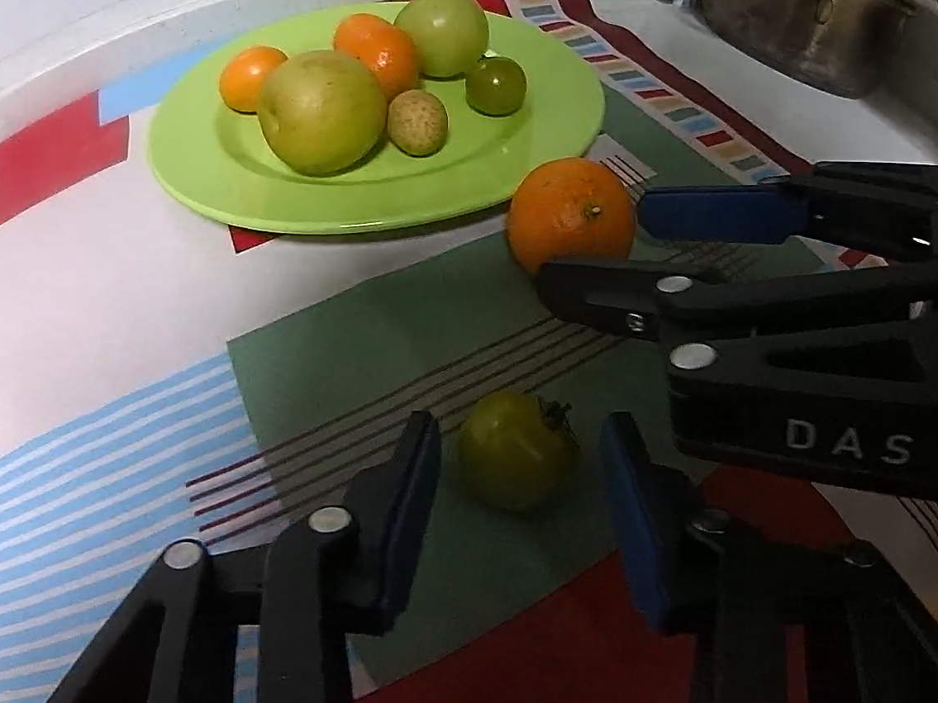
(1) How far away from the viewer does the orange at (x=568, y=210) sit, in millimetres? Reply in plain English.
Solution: Measured from the camera, the orange at (x=568, y=210) is 147 mm away.
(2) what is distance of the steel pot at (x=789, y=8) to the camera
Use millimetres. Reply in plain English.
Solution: Looking through the camera, the steel pot at (x=789, y=8) is about 315 mm away.
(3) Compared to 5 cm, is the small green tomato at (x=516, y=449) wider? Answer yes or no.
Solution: no
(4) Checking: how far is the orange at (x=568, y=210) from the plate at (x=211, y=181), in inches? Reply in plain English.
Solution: Taking depth into account, the orange at (x=568, y=210) and the plate at (x=211, y=181) are 5.3 in apart.
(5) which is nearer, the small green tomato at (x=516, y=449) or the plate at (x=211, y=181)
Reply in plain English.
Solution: Between the small green tomato at (x=516, y=449) and the plate at (x=211, y=181), the one closer to the camera is the small green tomato.
